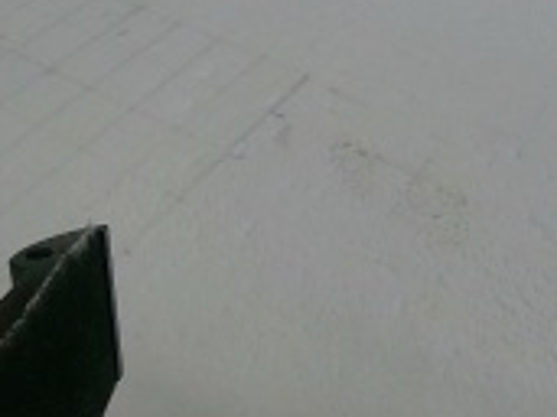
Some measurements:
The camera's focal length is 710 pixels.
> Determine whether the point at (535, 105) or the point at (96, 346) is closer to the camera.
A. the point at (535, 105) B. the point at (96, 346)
B. the point at (96, 346)
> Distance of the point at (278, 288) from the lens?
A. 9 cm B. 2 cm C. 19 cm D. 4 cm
C. 19 cm
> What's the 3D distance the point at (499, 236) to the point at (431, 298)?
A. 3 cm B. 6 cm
A. 3 cm
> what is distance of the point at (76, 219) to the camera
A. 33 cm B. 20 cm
B. 20 cm
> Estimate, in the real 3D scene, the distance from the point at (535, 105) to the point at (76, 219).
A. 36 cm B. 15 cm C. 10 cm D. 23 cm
B. 15 cm
